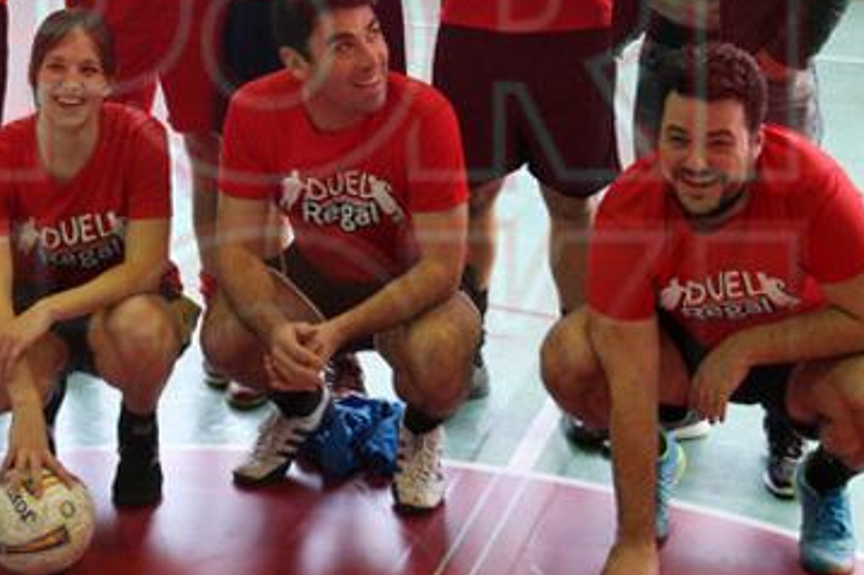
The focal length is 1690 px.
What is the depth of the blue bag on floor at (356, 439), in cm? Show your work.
Edge pixels: (302, 445), (399, 445)
Real span: about 24.7 cm
Span in pixels = 399 - 302 = 97 px
Distance from the camera = focal length * real span / span in pixels = 1690 * 24.7 / 97 = 430.3 cm
